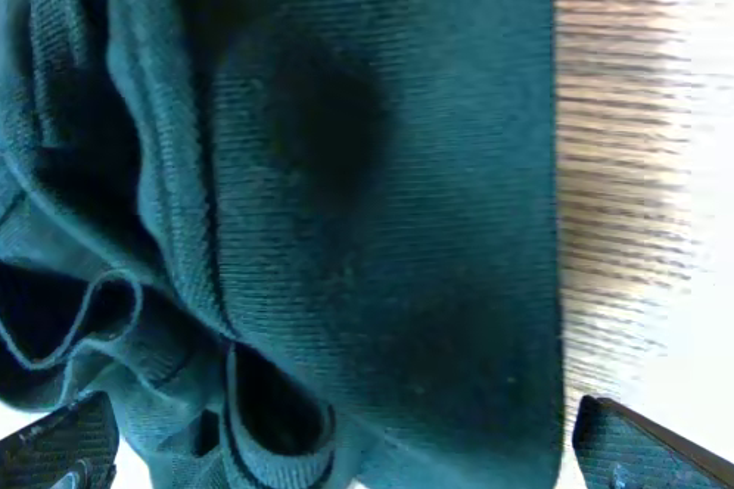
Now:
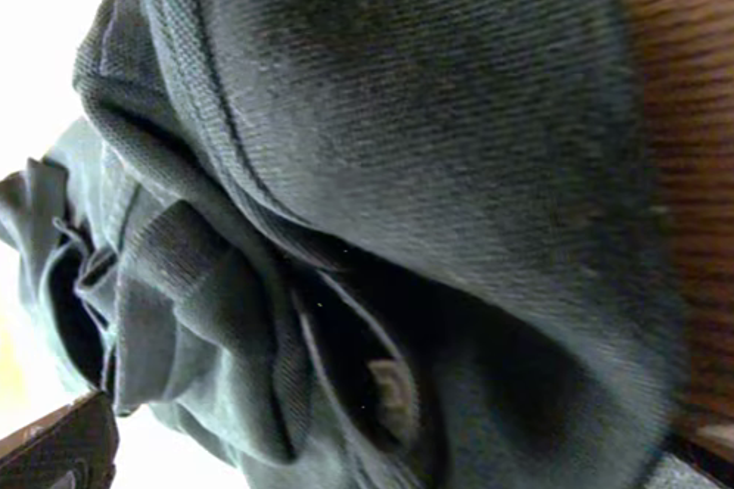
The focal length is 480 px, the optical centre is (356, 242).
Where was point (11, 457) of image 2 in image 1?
on the gripper
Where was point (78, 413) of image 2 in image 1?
on the gripper
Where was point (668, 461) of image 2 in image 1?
on the gripper
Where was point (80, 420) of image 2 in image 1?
on the gripper
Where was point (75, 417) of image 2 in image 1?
on the gripper
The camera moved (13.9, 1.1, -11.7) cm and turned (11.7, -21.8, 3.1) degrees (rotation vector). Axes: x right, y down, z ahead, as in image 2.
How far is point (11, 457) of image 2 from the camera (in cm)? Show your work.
In image 1: it moves with the camera, so can't triangulate
Depth by eye ≈ 6.6 cm
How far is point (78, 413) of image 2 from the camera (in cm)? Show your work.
In image 1: it moves with the camera, so can't triangulate
Depth by eye ≈ 8.2 cm
